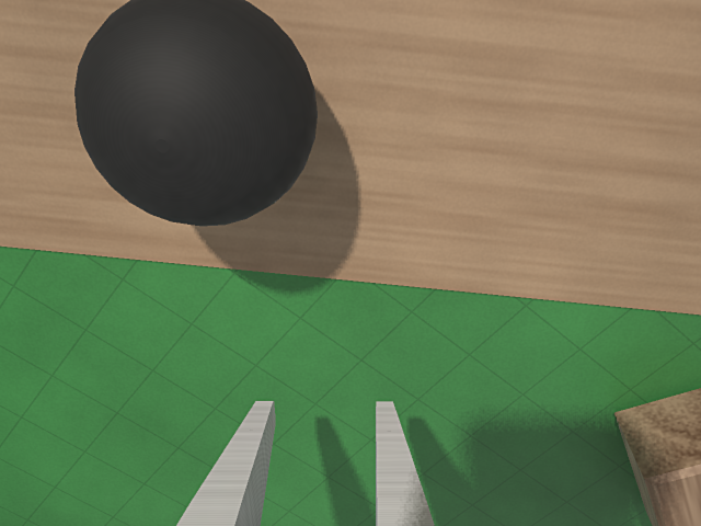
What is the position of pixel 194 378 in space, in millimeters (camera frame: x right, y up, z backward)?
(-44, -33, -173)

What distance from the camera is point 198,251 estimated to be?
153 mm

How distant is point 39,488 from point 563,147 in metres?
0.19

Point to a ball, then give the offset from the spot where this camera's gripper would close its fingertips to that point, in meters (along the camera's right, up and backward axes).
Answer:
(195,109), offset (-0.018, 0.057, 0.044)

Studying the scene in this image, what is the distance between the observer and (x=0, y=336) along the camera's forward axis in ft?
0.56

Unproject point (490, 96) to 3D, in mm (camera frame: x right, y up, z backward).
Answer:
(30, 36, -129)

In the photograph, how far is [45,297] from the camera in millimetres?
164

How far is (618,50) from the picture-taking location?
12.3cm

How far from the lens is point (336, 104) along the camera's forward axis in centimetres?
13.3

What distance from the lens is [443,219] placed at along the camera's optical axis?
0.471 feet

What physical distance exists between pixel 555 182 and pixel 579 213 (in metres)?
0.01

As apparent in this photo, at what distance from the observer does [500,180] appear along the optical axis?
5.42 inches

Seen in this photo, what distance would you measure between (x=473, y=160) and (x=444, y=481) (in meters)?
0.10

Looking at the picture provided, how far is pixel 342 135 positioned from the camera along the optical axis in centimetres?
13.6

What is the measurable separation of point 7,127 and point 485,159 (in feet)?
0.36
